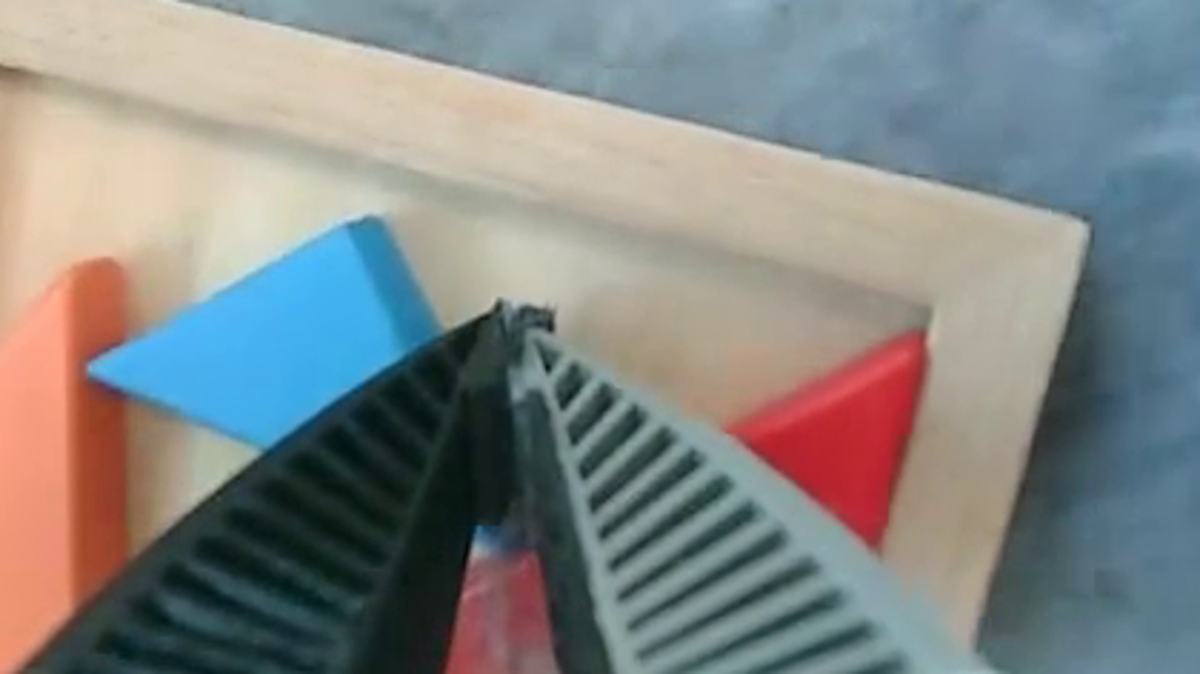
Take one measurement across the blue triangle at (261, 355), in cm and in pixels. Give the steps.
Actual span ≈ 3.3 cm
Opposite edges: (168, 409), (409, 272)
Span in pixels = √((409 − 168)² + (409 − 272)²) = 277 px
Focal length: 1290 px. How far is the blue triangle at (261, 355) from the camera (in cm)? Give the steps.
Depth = focal length × actual span ÷ span in pixels = 1290 × 3.3 ÷ 277 = 15.4 cm
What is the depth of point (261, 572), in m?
0.093
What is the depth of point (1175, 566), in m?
0.126
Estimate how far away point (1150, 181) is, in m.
0.125
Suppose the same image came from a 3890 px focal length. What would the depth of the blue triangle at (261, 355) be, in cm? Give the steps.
Depth = focal length × actual span ÷ span in pixels = 3890 × 3.3 ÷ 277 = 46.3 cm
